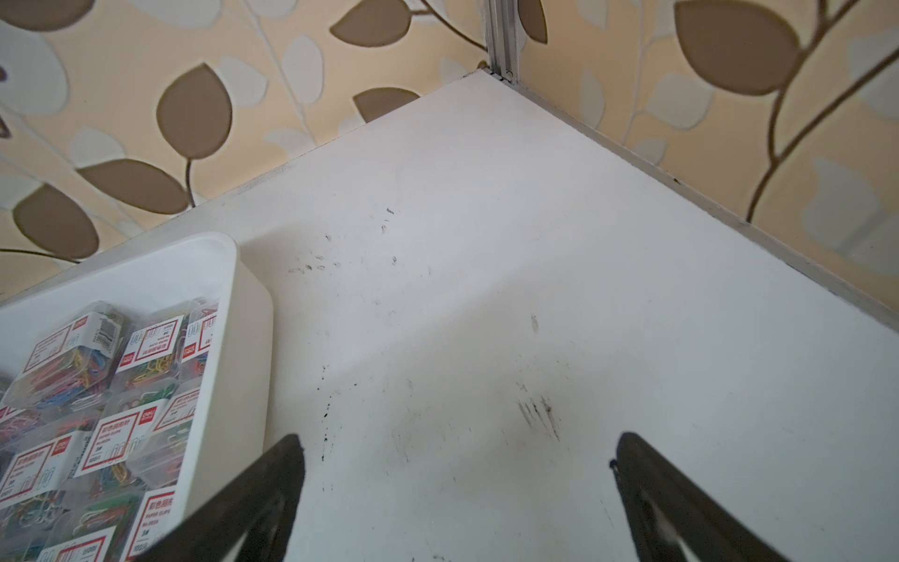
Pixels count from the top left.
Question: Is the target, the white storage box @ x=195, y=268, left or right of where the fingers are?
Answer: left

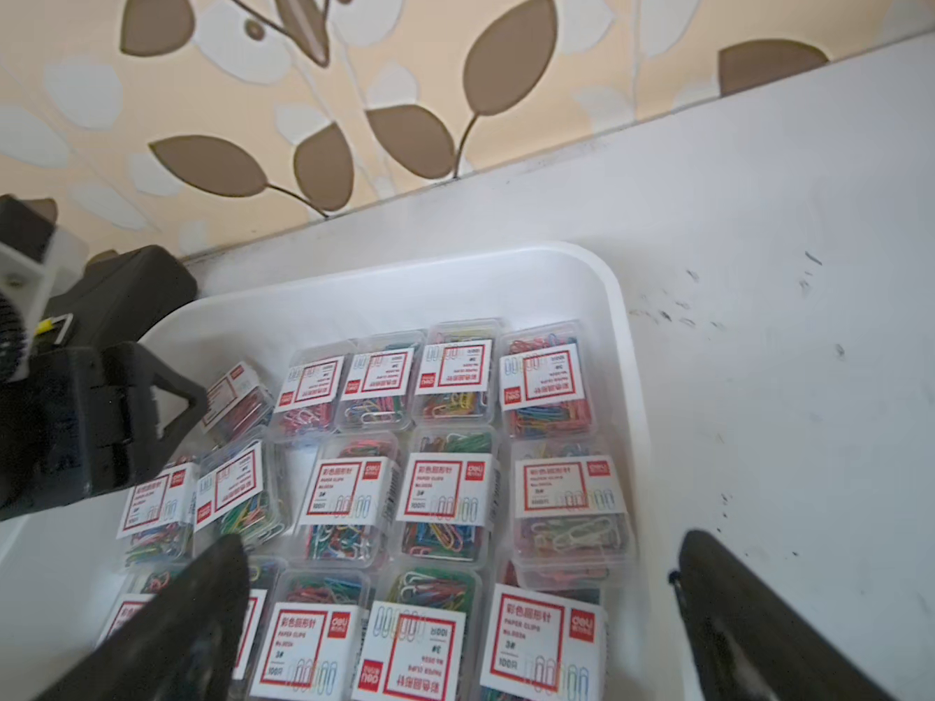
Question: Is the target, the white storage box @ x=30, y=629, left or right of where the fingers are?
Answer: left

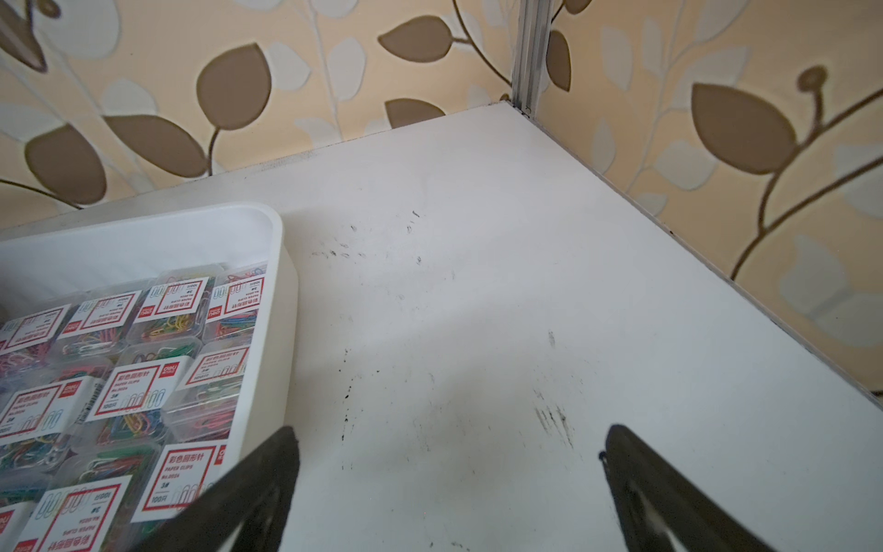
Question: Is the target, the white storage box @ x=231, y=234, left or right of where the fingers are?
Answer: left

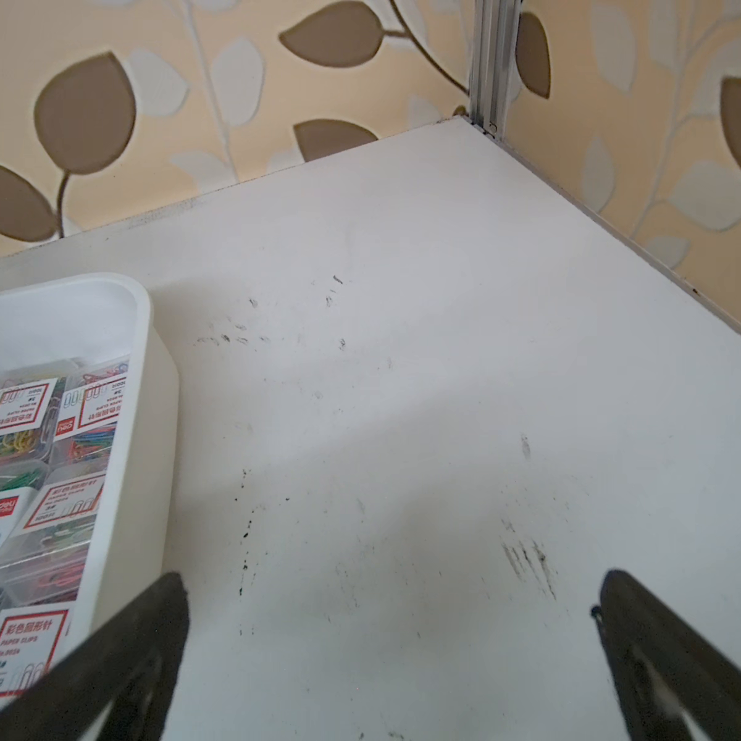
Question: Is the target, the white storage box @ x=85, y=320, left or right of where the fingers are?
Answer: left

